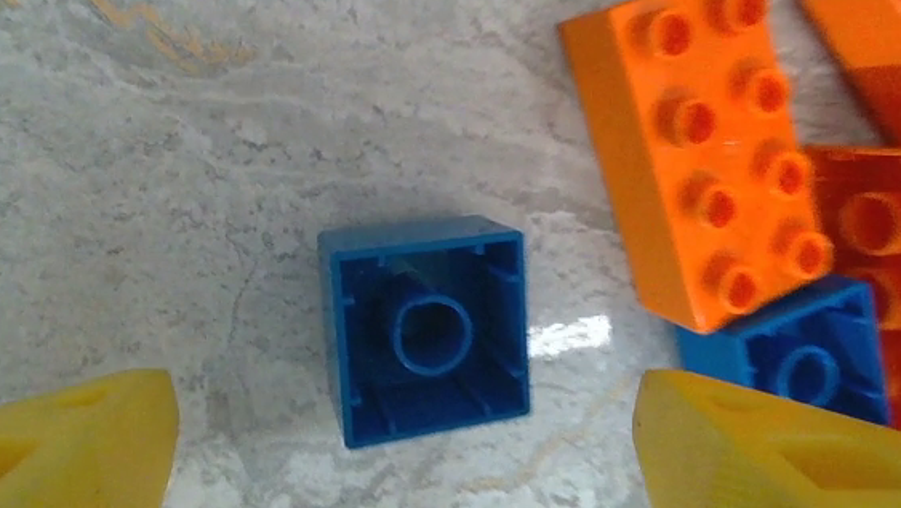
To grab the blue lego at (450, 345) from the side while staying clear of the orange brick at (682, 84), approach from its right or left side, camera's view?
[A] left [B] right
A
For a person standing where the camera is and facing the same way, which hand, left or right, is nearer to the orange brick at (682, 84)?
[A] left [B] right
B
